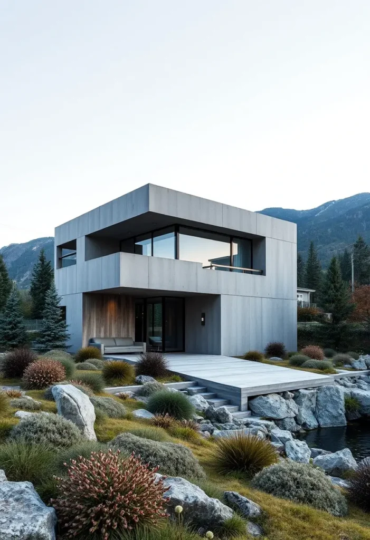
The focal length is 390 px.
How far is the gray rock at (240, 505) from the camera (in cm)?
386.5
